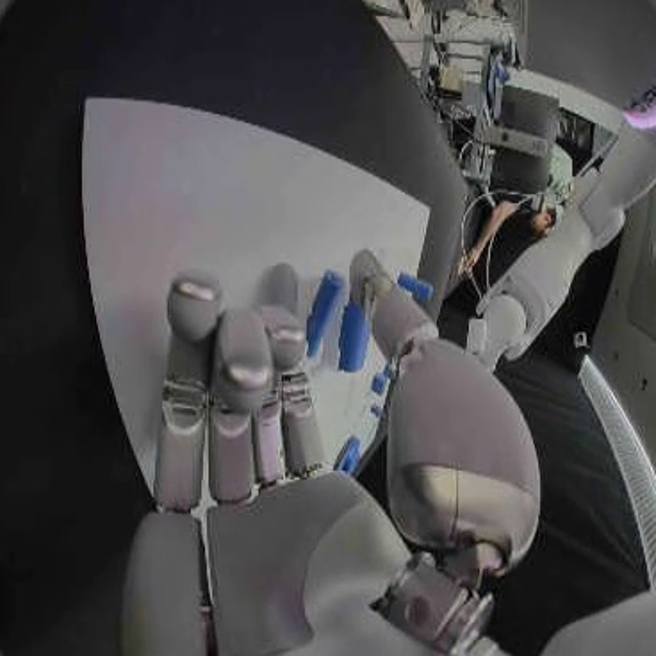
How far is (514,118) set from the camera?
83.8cm

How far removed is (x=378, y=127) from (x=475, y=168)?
1195mm

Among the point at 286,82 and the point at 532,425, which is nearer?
the point at 286,82

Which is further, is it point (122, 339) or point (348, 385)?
point (348, 385)

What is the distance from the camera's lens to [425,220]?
0.326 meters

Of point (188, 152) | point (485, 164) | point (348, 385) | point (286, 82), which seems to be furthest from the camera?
point (485, 164)

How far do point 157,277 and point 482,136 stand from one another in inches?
55.30

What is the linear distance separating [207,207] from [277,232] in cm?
4.4

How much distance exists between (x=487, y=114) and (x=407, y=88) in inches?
48.46

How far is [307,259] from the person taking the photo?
15.9cm

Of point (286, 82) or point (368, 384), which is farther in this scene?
point (368, 384)

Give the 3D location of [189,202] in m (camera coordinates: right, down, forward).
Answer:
(-0.061, -0.045, 0.091)

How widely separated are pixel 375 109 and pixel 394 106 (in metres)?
0.038

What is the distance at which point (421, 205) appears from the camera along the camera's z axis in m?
0.299

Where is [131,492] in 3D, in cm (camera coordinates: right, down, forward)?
(-11.8, 7.9, 10.1)

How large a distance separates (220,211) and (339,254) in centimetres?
10.0

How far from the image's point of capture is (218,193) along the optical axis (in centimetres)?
10.0

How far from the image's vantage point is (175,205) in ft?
0.284

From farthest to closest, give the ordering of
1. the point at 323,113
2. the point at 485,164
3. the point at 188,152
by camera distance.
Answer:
1. the point at 485,164
2. the point at 323,113
3. the point at 188,152

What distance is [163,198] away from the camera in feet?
0.266

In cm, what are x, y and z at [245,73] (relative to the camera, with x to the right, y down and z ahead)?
(-4.0, -9.8, 8.7)

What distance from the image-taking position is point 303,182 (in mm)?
136

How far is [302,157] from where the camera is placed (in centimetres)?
12.9
